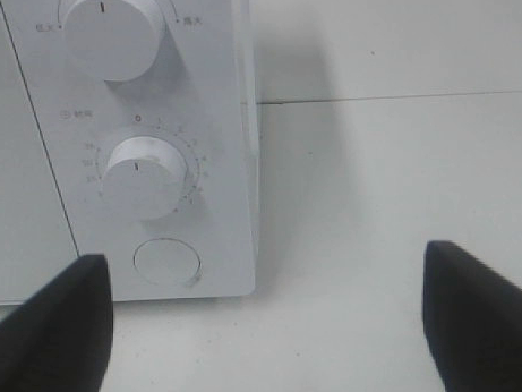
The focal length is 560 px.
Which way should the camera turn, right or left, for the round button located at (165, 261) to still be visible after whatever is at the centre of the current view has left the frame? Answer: left
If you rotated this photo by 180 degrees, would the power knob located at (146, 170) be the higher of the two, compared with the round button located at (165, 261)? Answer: no
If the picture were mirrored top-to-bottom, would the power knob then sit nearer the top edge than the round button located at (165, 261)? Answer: no
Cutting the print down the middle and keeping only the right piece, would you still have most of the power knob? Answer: no
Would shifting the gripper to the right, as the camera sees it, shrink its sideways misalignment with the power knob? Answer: no
